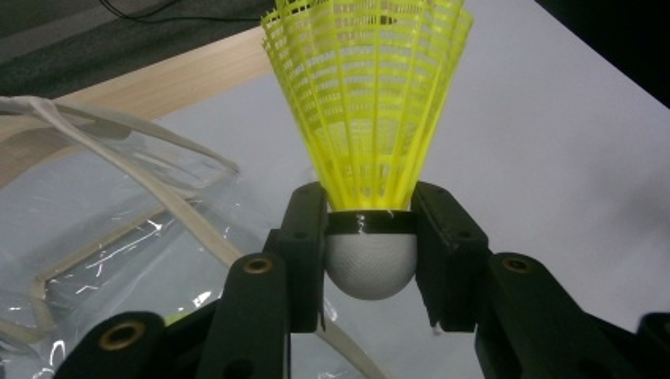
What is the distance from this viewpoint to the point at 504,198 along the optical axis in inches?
15.70

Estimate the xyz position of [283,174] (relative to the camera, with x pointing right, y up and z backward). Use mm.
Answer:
(-57, 17, -378)

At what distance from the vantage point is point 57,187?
13.39 inches

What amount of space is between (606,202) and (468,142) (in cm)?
17.9

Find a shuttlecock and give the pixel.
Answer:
[367,111]

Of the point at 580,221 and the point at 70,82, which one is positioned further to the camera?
the point at 70,82

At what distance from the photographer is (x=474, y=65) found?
0.48 m

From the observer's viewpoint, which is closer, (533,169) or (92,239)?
(92,239)

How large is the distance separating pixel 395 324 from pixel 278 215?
15.8cm

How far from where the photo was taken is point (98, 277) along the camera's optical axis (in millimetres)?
310

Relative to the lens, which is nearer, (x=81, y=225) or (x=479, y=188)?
(x=81, y=225)

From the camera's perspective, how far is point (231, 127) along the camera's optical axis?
0.40 metres

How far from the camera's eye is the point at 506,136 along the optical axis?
43.7 cm

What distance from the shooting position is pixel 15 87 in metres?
1.17

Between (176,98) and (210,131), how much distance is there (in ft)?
0.26

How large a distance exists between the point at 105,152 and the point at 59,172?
257 mm

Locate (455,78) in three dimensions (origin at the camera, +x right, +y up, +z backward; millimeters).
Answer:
(165, 153, -468)

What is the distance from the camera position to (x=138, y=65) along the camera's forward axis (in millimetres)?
1250
